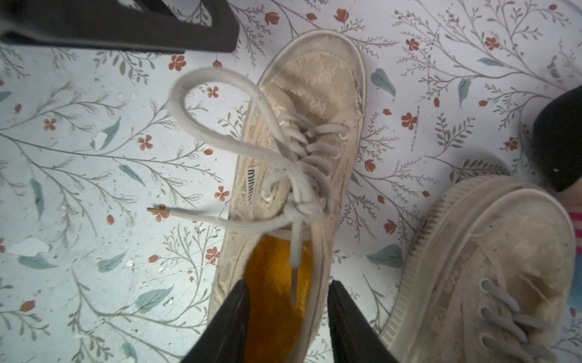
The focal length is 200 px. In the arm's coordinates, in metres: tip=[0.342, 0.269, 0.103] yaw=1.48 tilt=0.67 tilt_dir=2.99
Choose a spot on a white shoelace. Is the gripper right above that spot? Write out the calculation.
White shoelace: pixel (530, 352)
Where the gripper would land: (284, 260)
Gap right in the image ~ 0.141 m
Gap up in the image ~ -0.037 m
Image right, in the arm's axes = (cos(yaw), sin(yaw)) = (cos(1.48), sin(1.48)) = (0.091, 0.996)
Image up, in the arm's axes = (-sin(yaw), cos(yaw)) = (-0.996, 0.091)
Move = gap right * image right + gap up * image up = 0.141 * (0.091, 0.996) + (-0.037) * (-0.996, 0.091) = (0.050, 0.137) m
Target = tip + move = (0.342, 0.269) + (0.050, 0.137) = (0.392, 0.406) m
Length of the move = sqrt(0.050**2 + 0.137**2) = 0.146 m
Lined up (within 0.02 m)? 0.146 >= 0.02, so no
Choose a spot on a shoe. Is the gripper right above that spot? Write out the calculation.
Shoe: pixel (479, 305)
Where the gripper would land: (284, 260)
Gap right in the image ~ 0.126 m
Gap up in the image ~ -0.019 m
Image right, in the arm's axes = (cos(yaw), sin(yaw)) = (cos(1.48), sin(1.48)) = (0.091, 0.996)
Image up, in the arm's axes = (-sin(yaw), cos(yaw)) = (-0.996, 0.091)
Move = gap right * image right + gap up * image up = 0.126 * (0.091, 0.996) + (-0.019) * (-0.996, 0.091) = (0.030, 0.124) m
Target = tip + move = (0.342, 0.269) + (0.030, 0.124) = (0.372, 0.393) m
Length of the move = sqrt(0.030**2 + 0.124**2) = 0.128 m
Lined up (within 0.02 m)? 0.128 >= 0.02, so no
